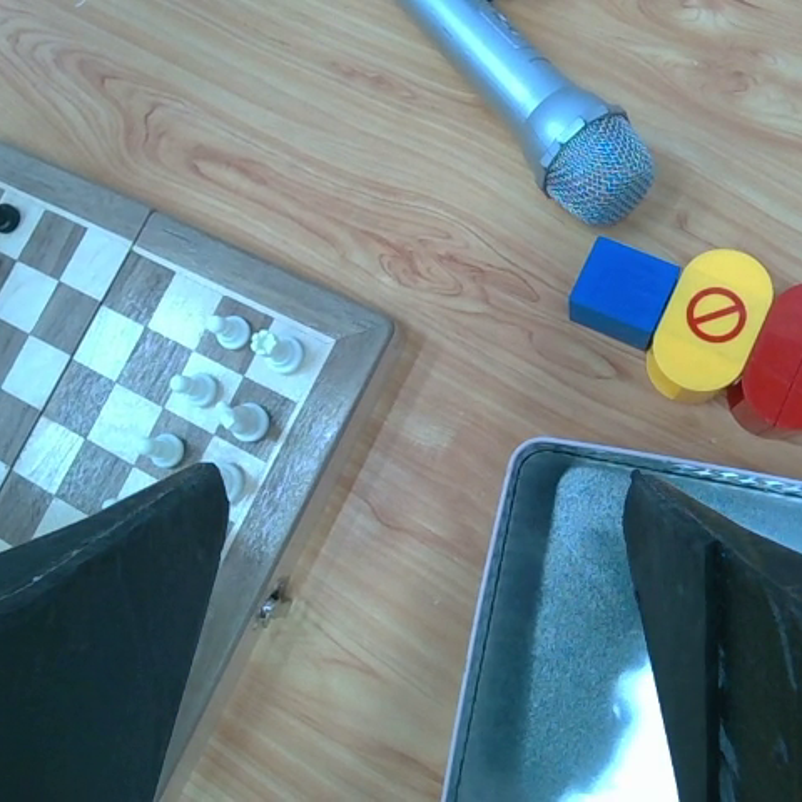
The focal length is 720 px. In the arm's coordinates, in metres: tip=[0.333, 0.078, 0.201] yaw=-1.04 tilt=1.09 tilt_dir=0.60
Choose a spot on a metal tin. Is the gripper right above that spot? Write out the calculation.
Metal tin: pixel (558, 727)
Going straight down, the gripper lands at: (493, 517)
Error right in the picture ≈ 0.024 m
Error up in the picture ≈ -0.088 m
Picture right, in the arm's axes = (cos(yaw), sin(yaw)) = (cos(-1.04), sin(-1.04)) = (0.506, -0.862)
Picture up, in the arm's axes = (-sin(yaw), cos(yaw)) = (0.862, 0.506)
Move = error right * picture right + error up * picture up = 0.024 * (0.506, -0.862) + (-0.088) * (0.862, 0.506) = (-0.064, -0.065) m
New position = tip + move = (0.333, 0.078) + (-0.064, -0.065) = (0.269, 0.013) m
Distance to move = sqrt((-0.064)^2 + (-0.065)^2) = 0.091 m
Lined up (within 0.02 m)? 0.091 >= 0.02, so no
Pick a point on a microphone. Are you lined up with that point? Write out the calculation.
Microphone: pixel (583, 149)
Going straight down, the gripper lands at: (493, 517)
Error right in the picture ≈ 0.043 m
Error up in the picture ≈ 0.153 m
Picture right, in the arm's axes = (cos(yaw), sin(yaw)) = (cos(-1.04), sin(-1.04)) = (0.506, -0.862)
Picture up, in the arm's axes = (-sin(yaw), cos(yaw)) = (0.862, 0.506)
Move = error right * picture right + error up * picture up = 0.043 * (0.506, -0.862) + 0.153 * (0.862, 0.506) = (0.154, 0.040) m
New position = tip + move = (0.333, 0.078) + (0.154, 0.040) = (0.487, 0.118) m
Distance to move = sqrt(0.154^2 + 0.040^2) = 0.159 m
Lined up (within 0.02 m)? 0.159 >= 0.02, so no
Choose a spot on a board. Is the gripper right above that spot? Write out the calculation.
Board: pixel (12, 458)
Going straight down, the gripper lands at: (493, 517)
Error right in the picture ≈ -0.238 m
Error up in the picture ≈ 0.032 m
Picture right, in the arm's axes = (cos(yaw), sin(yaw)) = (cos(-1.04), sin(-1.04)) = (0.506, -0.862)
Picture up, in the arm's axes = (-sin(yaw), cos(yaw)) = (0.862, 0.506)
Move = error right * picture right + error up * picture up = -0.238 * (0.506, -0.862) + 0.032 * (0.862, 0.506) = (-0.093, 0.221) m
New position = tip + move = (0.333, 0.078) + (-0.093, 0.221) = (0.240, 0.299) m
Distance to move = sqrt((-0.093)^2 + 0.221^2) = 0.240 m
Lined up (within 0.02 m)? 0.240 >= 0.02, so no
